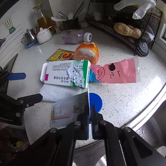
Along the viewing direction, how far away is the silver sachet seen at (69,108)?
approximately 13.9 cm
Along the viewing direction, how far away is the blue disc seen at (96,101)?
approximately 14.2 cm
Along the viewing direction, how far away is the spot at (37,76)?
approximately 23.3 cm
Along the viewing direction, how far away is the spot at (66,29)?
approximately 35.5 cm
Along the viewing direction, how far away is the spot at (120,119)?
approximately 13.1 cm
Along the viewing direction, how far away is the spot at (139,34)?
approximately 15.8 cm
